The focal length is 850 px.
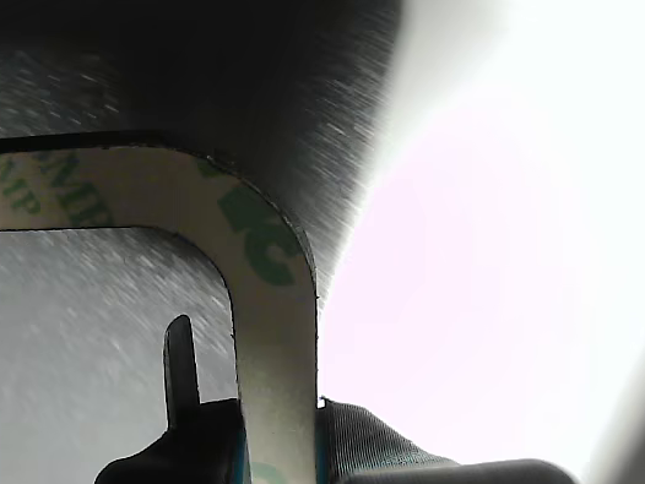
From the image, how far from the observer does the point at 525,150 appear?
14.8 cm

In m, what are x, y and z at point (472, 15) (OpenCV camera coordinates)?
(0.024, -0.037, 0.132)

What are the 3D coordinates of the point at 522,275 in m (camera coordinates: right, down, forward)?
(0.040, 0.006, 0.165)

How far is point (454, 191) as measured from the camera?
15.2 centimetres

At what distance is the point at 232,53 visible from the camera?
133 mm

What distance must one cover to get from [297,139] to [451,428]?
81mm

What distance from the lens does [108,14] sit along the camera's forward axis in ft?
0.416

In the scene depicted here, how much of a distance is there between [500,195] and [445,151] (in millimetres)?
15

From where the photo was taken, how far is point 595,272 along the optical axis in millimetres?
166

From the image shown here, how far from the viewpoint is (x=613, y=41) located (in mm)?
138

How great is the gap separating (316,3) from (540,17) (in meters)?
0.037

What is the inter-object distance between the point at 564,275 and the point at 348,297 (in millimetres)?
44

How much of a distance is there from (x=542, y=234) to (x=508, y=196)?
0.040ft

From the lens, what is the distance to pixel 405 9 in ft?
0.431

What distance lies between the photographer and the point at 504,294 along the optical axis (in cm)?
16.8

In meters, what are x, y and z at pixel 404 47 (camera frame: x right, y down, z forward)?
(0.013, -0.032, 0.135)

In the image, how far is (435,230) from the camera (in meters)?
0.157

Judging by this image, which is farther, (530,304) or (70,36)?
(530,304)

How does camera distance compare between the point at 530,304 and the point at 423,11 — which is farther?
the point at 530,304

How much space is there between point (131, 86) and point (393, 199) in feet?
0.167
